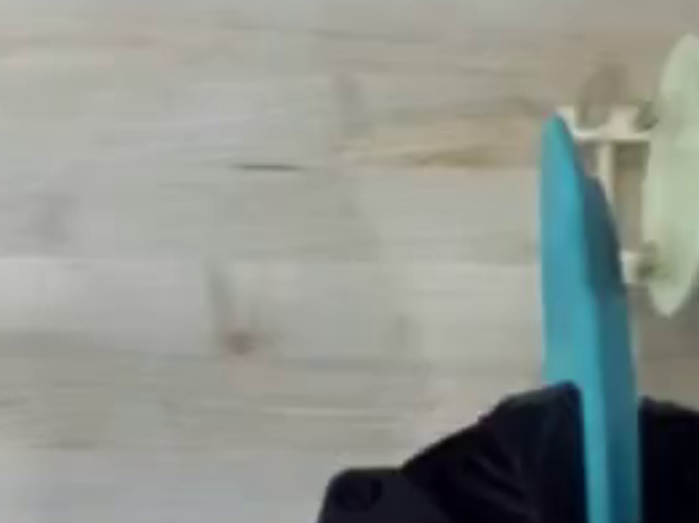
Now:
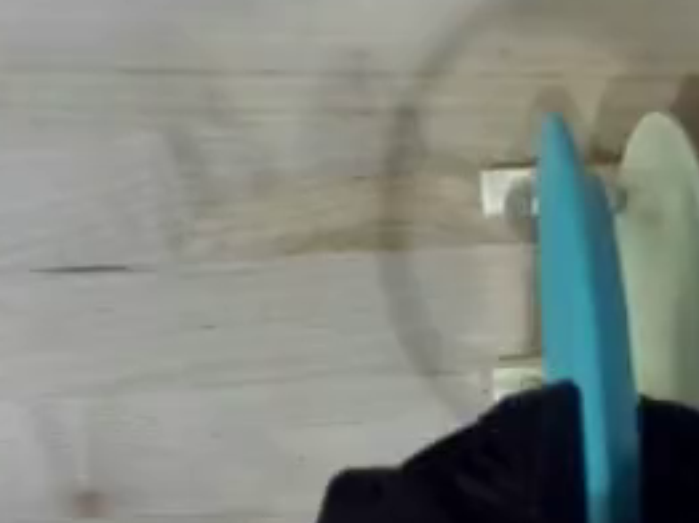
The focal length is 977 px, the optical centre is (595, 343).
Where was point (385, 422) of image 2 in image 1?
[470, 297]
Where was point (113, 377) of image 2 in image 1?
[274, 247]
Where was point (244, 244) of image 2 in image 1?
[383, 157]
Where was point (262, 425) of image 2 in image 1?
[378, 292]
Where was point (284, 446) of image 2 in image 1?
[392, 310]
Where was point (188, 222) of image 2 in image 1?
[345, 139]
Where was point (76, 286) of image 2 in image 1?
[259, 179]
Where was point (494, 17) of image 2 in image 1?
[575, 14]
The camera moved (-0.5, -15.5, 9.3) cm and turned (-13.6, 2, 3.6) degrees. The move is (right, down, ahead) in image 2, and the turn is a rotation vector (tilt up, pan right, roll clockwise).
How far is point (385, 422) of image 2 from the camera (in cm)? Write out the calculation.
Same point in image 1: (470, 297)
Lens distortion: small
With the camera's turn undone = (470, 297) rotated by (13.6, -2, -3.6) degrees = (419, 66)
Disparity in y = 66 - 422 = -356 px
Pixels from centre = 66 - 343 = -277 px
Depth = (focal length * move down - pixels from centre * move ahead) / disparity = (977 * (-15.5) - (-277) * 9.3) / (-356) = (-15143.5 - (-2576.1)) / (-356) = -12567.4 / (-356) = 35.3 cm
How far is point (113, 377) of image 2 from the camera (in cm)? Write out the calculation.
Same point in image 1: (274, 247)
Lens distortion: small
With the camera's turn undone = (274, 247) rotated by (13.6, -2, -3.6) degrees = (205, 23)
Disparity in y = 23 - 377 = -354 px
Pixels from centre = 23 - 343 = -320 px
Depth = (focal length * move down - pixels from centre * move ahead) / disparity = (977 * (-15.5) - (-320) * 9.3) / (-354) = (-15143.5 - (-2976)) / (-354) = -12167.5 / (-354) = 34.4 cm
